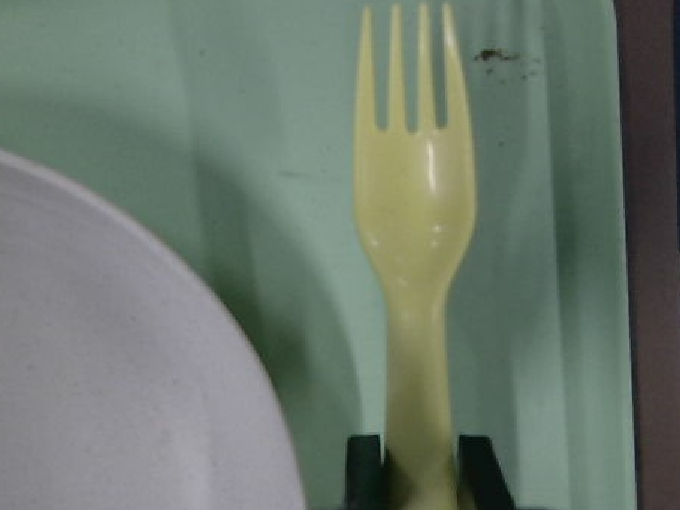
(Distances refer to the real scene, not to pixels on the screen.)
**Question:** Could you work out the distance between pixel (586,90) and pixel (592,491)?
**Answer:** around 11.1cm

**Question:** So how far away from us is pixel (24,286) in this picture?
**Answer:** around 18.5cm

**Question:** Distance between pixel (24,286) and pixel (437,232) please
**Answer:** around 10.9cm

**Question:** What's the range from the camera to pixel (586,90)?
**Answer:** around 17.6cm

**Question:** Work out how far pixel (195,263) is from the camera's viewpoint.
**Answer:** around 18.9cm

